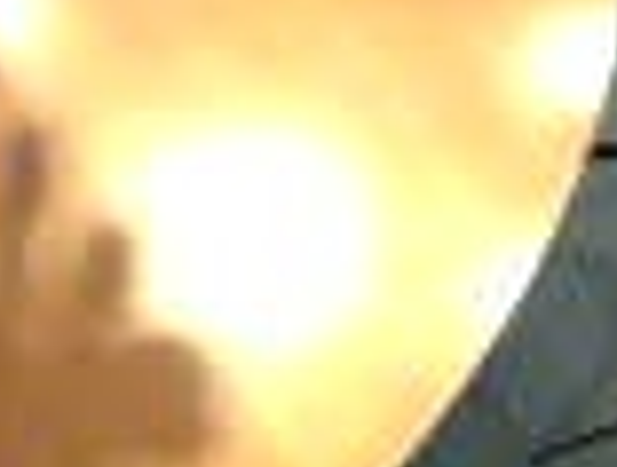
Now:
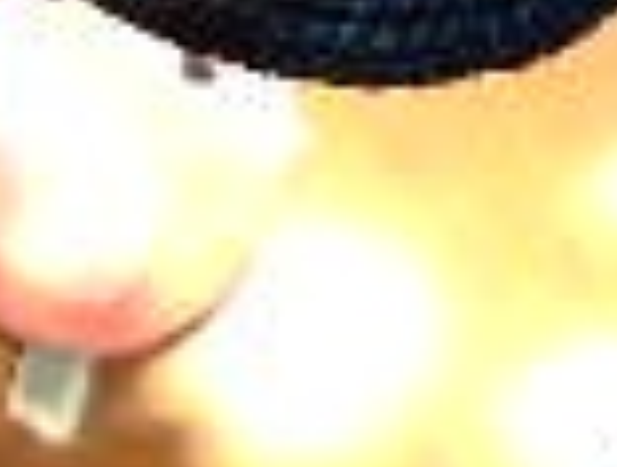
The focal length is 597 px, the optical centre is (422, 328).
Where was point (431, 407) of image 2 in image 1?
[203, 294]
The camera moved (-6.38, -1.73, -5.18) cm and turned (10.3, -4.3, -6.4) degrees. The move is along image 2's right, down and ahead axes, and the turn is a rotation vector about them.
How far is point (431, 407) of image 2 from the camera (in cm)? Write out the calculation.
Same point in image 1: (203, 294)
Lens distortion: too large to triangulate
Estimated depth ≈ 25.4 cm
